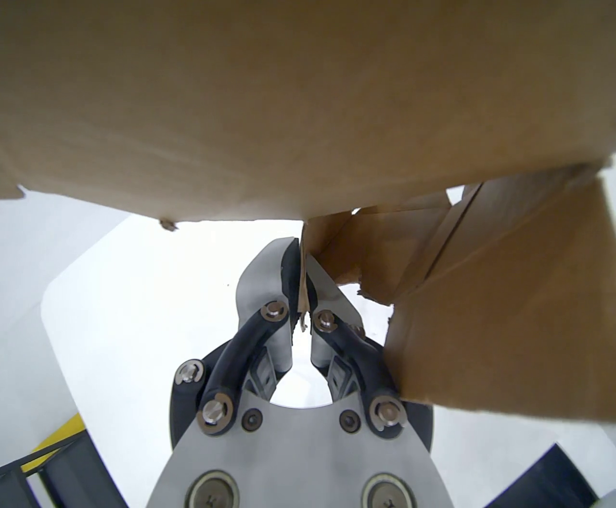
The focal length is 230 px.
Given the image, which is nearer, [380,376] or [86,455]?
[380,376]

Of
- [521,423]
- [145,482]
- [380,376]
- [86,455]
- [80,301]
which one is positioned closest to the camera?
[380,376]

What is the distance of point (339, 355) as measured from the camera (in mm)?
78

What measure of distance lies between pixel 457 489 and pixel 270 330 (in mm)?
347

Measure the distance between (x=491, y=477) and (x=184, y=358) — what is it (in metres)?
0.40

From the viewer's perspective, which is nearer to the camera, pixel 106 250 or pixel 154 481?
pixel 154 481

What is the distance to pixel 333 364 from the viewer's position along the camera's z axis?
3.25 inches

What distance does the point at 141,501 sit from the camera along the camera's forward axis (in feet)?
0.89

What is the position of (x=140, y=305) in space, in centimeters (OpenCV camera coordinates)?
(-22.6, 6.5, 31.9)

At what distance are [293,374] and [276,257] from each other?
0.738 ft

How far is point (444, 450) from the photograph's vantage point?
0.25m

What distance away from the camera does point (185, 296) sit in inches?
12.47

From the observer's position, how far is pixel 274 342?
8.5 centimetres

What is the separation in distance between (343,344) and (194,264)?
297 millimetres

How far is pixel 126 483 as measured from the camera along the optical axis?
0.906 ft

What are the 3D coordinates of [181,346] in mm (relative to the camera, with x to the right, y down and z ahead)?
(-160, 116, 304)

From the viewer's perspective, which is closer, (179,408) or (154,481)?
(179,408)

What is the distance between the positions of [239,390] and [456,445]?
327 mm

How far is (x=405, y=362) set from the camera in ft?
0.24

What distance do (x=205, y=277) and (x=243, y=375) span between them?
0.27 m

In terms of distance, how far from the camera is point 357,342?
80 mm

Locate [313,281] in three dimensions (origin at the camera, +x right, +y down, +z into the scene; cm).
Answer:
(0.6, 1.0, 10.5)

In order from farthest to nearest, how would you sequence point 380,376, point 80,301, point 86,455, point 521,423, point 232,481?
point 86,455
point 80,301
point 521,423
point 380,376
point 232,481
